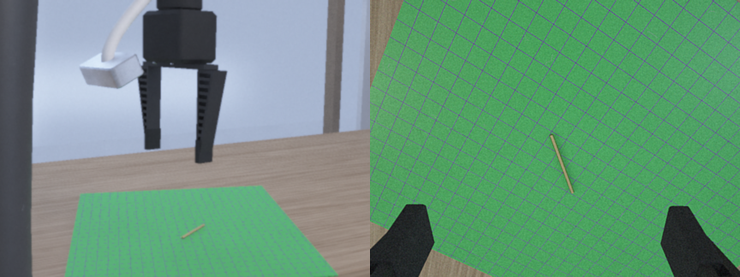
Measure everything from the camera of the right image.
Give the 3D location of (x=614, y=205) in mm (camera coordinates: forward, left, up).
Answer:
(239, -48, -54)

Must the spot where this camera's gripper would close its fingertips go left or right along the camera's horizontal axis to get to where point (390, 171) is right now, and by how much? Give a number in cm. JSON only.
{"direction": "left", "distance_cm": 12.5}

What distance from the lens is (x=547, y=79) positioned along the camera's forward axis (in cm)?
19.9

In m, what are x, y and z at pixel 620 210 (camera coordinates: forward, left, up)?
(0.241, -0.053, -0.059)

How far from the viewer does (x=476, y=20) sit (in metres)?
0.185

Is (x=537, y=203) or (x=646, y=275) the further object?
(x=646, y=275)

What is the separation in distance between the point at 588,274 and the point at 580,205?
3.03 inches

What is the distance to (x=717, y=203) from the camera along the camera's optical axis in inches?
9.32

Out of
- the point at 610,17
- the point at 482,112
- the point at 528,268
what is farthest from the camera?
the point at 528,268

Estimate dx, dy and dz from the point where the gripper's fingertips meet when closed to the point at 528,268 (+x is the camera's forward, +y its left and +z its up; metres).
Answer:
(0.152, 0.021, -0.084)

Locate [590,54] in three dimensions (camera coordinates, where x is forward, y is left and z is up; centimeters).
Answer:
(19.2, -2.3, 5.5)

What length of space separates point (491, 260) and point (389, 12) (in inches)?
8.25

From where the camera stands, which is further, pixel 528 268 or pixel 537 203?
pixel 528 268

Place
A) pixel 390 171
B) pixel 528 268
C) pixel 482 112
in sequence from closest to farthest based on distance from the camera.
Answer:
pixel 482 112
pixel 390 171
pixel 528 268

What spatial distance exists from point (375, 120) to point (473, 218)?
10.6 centimetres

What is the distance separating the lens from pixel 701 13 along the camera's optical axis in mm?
181

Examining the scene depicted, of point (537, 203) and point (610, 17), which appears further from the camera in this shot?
point (537, 203)

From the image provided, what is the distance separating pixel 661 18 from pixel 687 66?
0.119ft

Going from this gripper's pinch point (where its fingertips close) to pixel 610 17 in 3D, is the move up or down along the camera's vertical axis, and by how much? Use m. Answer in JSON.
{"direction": "up", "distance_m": 0.109}

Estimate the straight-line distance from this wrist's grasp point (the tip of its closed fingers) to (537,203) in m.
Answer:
0.126

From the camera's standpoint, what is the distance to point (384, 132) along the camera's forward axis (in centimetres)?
21.7

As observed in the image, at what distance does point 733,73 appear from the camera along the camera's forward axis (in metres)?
0.196

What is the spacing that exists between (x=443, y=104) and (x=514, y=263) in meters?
0.154

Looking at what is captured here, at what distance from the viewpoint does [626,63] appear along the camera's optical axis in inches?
7.64

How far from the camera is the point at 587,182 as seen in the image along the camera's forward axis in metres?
0.231

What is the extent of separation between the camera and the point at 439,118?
21.2cm
